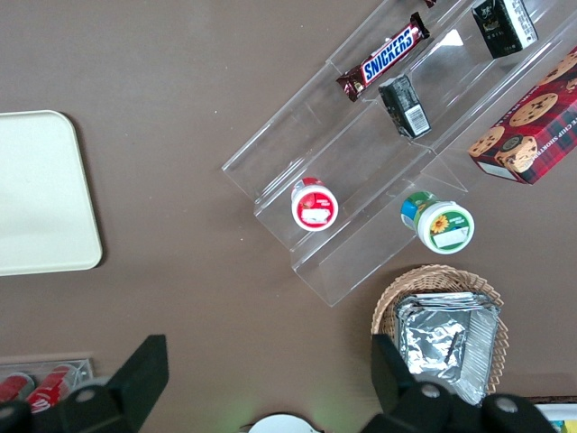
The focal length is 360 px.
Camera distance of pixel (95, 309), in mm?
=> 622 mm.
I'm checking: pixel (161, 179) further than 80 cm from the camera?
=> No.
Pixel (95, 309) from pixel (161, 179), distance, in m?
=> 0.266 m.
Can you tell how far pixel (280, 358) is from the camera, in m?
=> 0.658 m.
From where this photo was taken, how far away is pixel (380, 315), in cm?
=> 59.6 cm.
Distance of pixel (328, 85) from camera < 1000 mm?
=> Yes.
